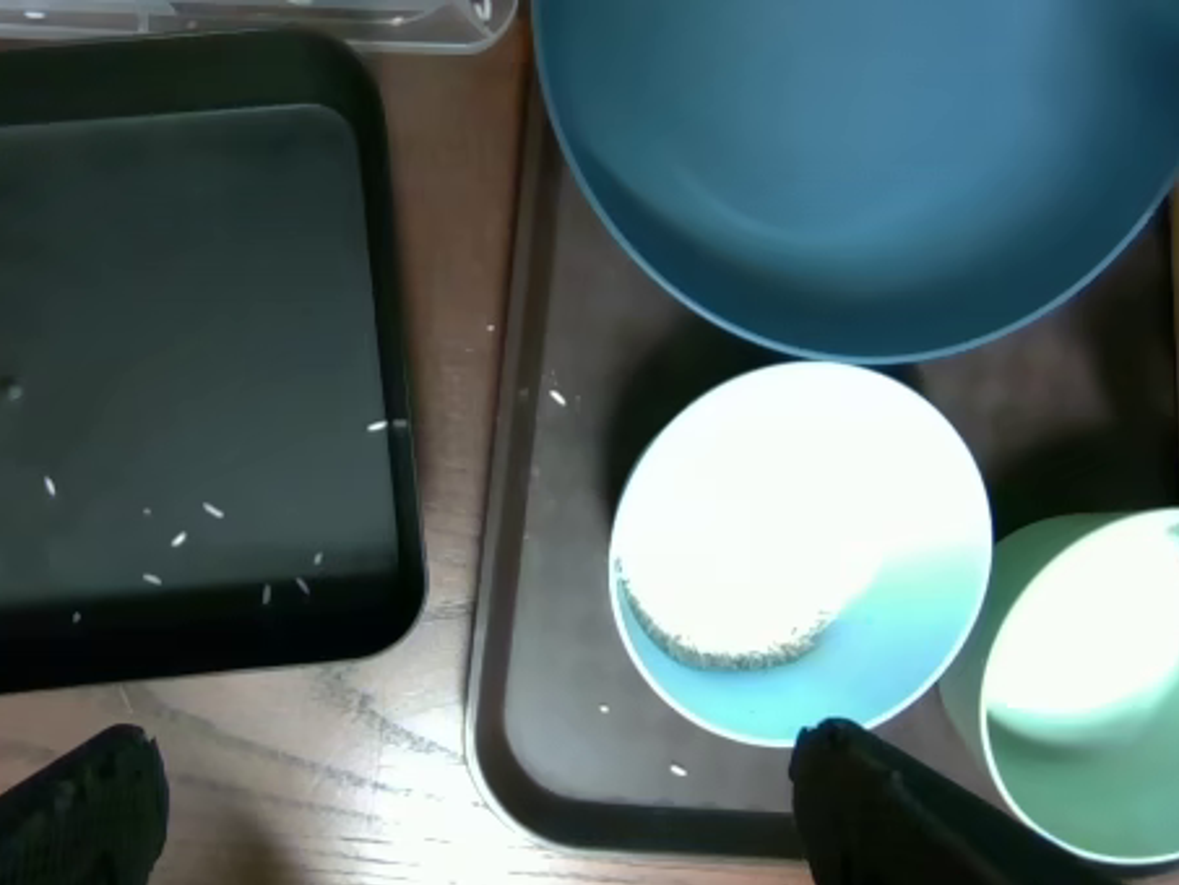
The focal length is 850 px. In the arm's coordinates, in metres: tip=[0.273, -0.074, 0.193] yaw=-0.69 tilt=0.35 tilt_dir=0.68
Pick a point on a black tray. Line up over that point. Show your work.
Black tray: at (16, 316)
Where the gripper would land: (426, 505)
Error right in the picture ≈ -0.138 m
Error up in the picture ≈ 0.061 m
Picture right, in the arm's axes = (cos(yaw), sin(yaw)) = (cos(-0.69), sin(-0.69)) = (0.771, -0.637)
Picture up, in the arm's axes = (-sin(yaw), cos(yaw)) = (0.637, 0.771)
Move = error right × picture right + error up × picture up = -0.138 × (0.771, -0.637) + 0.061 × (0.637, 0.771) = (-0.068, 0.135) m
Target = tip + move = (0.273, -0.074) + (-0.068, 0.135) = (0.205, 0.061) m
Length of the move = √((-0.068)² + 0.135²) = 0.151 m
Lined up to begin with (within 0.02 m)? 0.151 ≥ 0.02, so no
